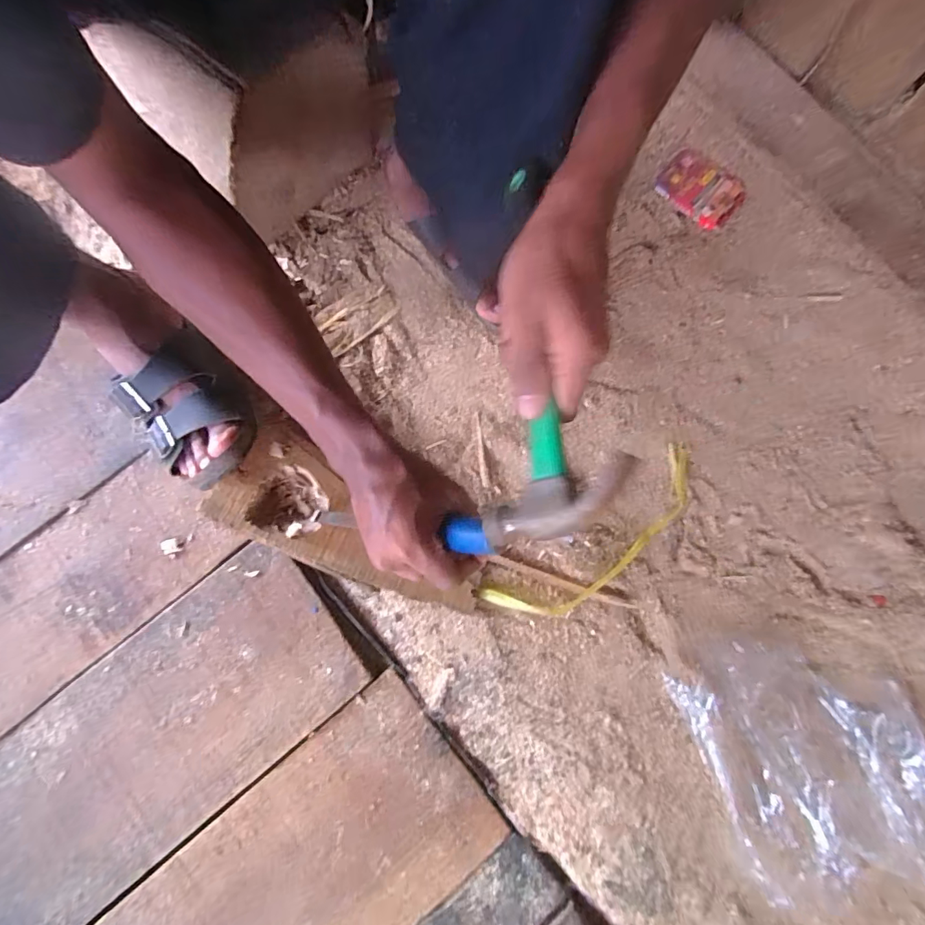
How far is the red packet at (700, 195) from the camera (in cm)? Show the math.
Endpoints: (667, 163), (733, 214)
Actual span ≈ 10.3 cm
Span in pixels = √((733 − 667)² + (214 − 163)²) = 83 px
Focal length ≈ 470 px
Distance = focal length × actual span ÷ span in pixels = 470 × 10.3 ÷ 83 = 58.3 cm
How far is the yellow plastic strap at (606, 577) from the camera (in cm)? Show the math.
Endpoints: (489, 604), (687, 455)
Actual span ≈ 26.4 cm
Span in pixels = √((687 − 489)² + (604 − 455)²) = 248 px
Distance = focal length × actual span ÷ span in pixels = 470 × 26.4 ÷ 248 = 50.0 cm
